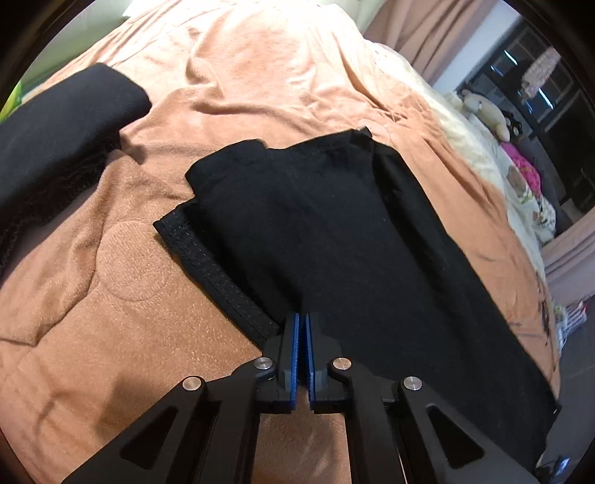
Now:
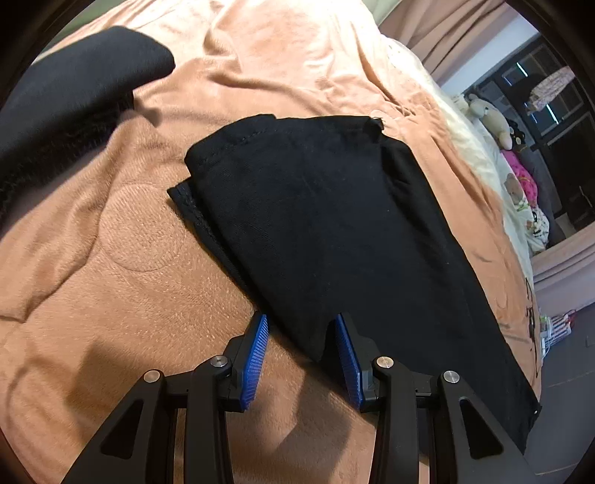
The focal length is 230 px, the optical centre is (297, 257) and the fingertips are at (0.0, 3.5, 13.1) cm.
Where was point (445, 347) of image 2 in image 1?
[448, 351]
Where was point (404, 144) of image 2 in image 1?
[394, 150]
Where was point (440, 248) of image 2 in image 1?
[436, 253]
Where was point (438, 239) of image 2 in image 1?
[434, 244]
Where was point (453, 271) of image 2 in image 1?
[452, 274]
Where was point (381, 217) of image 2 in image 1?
[374, 228]
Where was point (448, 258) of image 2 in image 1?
[446, 262]
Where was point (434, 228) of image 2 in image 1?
[429, 233]
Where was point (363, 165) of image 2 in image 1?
[353, 179]
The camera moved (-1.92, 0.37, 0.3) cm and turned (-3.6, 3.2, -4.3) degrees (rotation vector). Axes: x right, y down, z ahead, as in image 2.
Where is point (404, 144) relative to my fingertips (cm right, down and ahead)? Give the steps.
In image 1: (394, 150)
Lens distortion: too large to triangulate
Estimated depth ≈ 22.1 cm
Right of the camera ≈ 12.3 cm
Down from the camera ≈ -13.0 cm
Offset = (right, down, depth) − fingertips = (12.3, -13.0, 22.1) − (0.0, 3.5, 13.1) = (12.3, -16.5, 9.0) cm
Is that point where the fingertips would close? no
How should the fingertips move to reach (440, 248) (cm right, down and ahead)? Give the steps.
In image 1: (436, 253)
Lens distortion: too large to triangulate
Estimated depth ≈ 18.7 cm
Right of the camera ≈ 13.4 cm
Down from the camera ≈ -0.9 cm
Offset = (right, down, depth) − fingertips = (13.4, -0.9, 18.7) − (0.0, 3.5, 13.1) = (13.4, -4.4, 5.6) cm
Is that point where the fingertips would close? no
